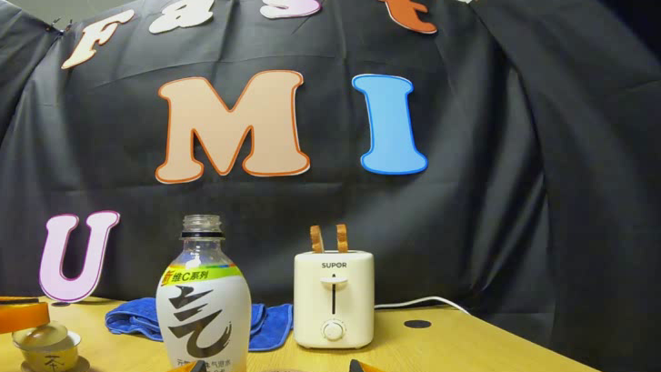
Input: I need the actual distance from the point at 211,65 to the point at 150,249, not the on-screen one. Answer in millimetres. Return JSON.
Output: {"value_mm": 673}
Input: Which is the far one, the teacup or the point at 456,346? Return JSON.
Output: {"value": "point at 456,346"}
Input: Roughly how far is the point at 295,209 from the point at 472,185 in the actual scene, in millimetres? Return JSON.
Output: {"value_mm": 532}
Input: Can you see a toaster? Return JSON.
Output: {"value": true}
